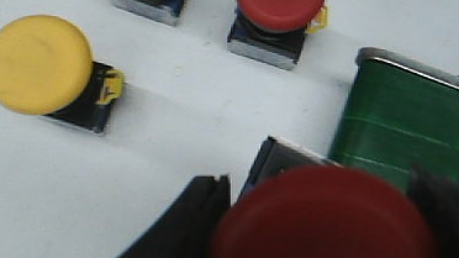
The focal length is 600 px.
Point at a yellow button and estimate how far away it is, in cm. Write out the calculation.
Pixel: (38, 58)
Opposite edges: (37, 15), (37, 114)
Size in pixels = 114 - 15 = 99 px
Real size ≈ 3.7 cm
Distance from the camera = focal length * real size / size in pixels = 600 * 3.7 / 99 = 22.4 cm
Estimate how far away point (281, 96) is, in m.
0.310
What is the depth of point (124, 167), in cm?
29.2
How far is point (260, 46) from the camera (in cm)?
28.5
